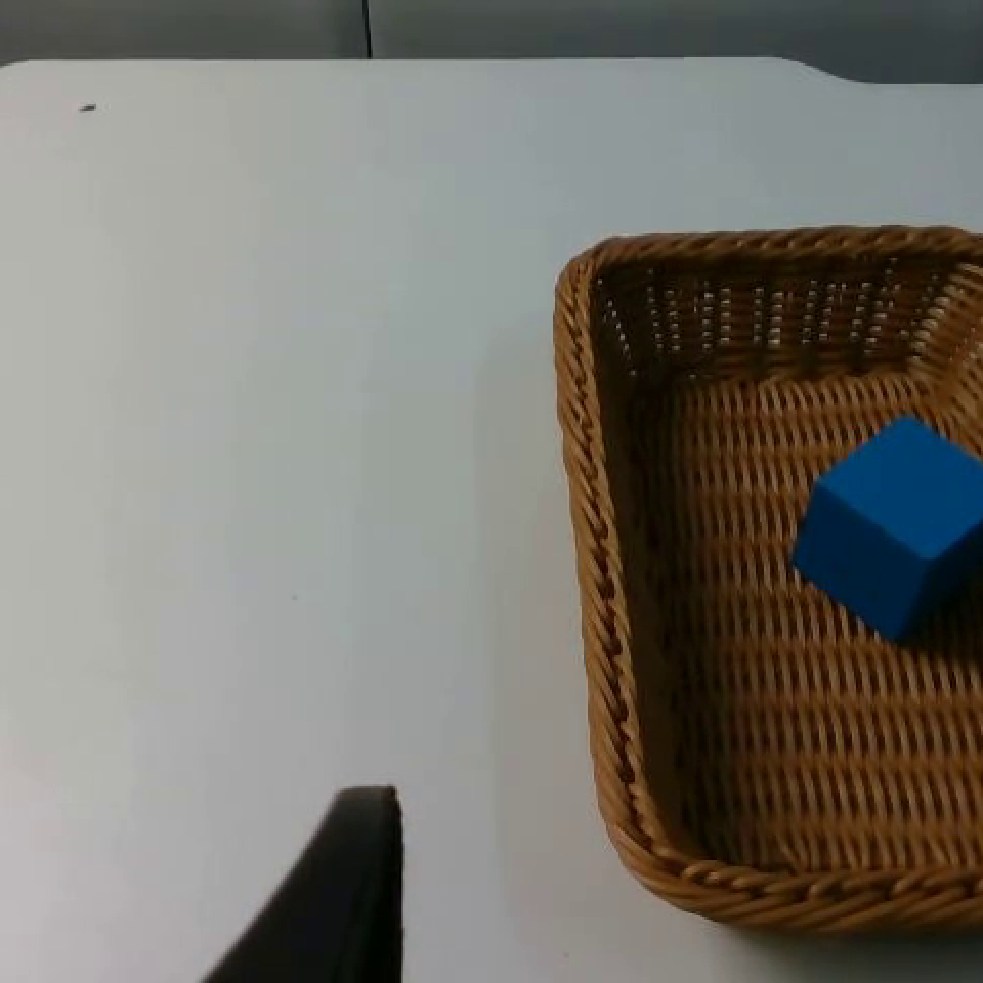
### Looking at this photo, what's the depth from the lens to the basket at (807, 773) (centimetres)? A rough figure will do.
43

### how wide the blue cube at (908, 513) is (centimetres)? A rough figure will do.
7

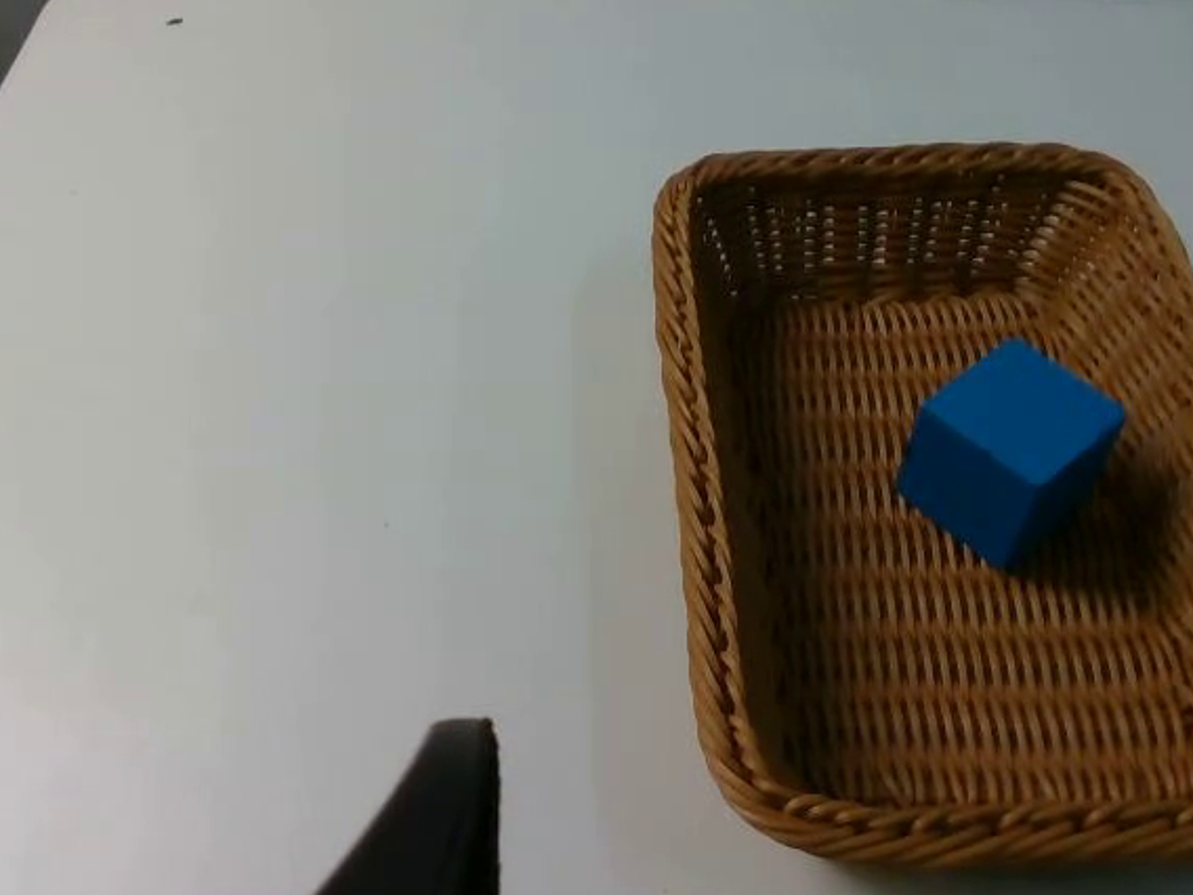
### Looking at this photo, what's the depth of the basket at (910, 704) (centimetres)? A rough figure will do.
43

